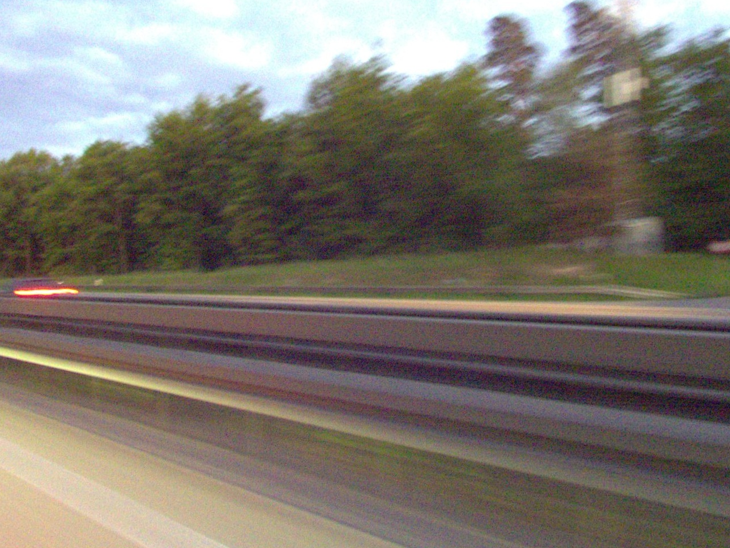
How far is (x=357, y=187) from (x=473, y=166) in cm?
1035

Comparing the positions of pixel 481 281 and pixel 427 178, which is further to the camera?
pixel 427 178

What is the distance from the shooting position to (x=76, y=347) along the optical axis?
456 inches

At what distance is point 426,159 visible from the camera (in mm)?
42282

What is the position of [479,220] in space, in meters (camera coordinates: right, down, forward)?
(8.00, -3.69, 40.70)

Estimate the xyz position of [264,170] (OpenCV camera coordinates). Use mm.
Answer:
(-9448, -9424, 52053)

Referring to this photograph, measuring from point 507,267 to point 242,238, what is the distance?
28.9 meters

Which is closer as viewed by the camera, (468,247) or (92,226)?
(468,247)

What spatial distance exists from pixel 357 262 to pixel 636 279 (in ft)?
60.2

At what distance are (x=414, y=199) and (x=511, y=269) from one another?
429 inches

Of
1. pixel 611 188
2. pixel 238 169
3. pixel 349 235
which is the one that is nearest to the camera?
pixel 611 188

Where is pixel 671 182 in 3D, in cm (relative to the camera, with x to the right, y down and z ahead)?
(3062, -895, 5945)

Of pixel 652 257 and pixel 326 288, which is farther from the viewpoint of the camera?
pixel 326 288

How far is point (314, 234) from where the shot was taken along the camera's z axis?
47594mm

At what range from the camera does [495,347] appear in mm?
3206

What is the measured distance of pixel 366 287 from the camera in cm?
3831

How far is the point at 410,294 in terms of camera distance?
116ft

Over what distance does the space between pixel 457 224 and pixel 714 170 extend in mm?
29686

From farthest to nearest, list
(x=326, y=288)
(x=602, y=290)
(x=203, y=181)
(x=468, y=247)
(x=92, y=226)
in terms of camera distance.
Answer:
(x=92, y=226) → (x=203, y=181) → (x=468, y=247) → (x=326, y=288) → (x=602, y=290)

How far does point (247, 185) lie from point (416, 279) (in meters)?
22.4

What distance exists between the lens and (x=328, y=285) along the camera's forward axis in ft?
132

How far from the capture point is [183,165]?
61.7 meters

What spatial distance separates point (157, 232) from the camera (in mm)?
67555
